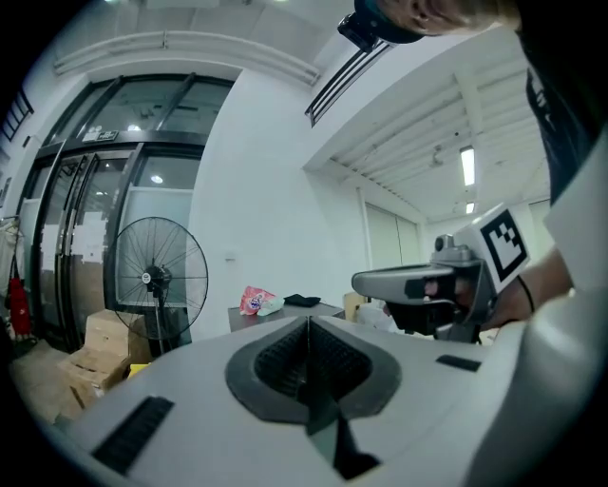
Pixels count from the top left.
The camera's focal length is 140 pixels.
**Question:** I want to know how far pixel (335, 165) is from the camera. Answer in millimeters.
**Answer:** ~2047mm

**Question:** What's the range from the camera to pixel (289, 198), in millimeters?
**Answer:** ~1605mm

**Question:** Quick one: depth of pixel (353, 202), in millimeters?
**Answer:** ~2266mm

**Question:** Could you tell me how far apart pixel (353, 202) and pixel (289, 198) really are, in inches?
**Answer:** ~47.4in

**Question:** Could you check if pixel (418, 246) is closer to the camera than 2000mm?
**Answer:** no

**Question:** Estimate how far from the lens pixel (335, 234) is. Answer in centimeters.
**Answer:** ~190.2cm

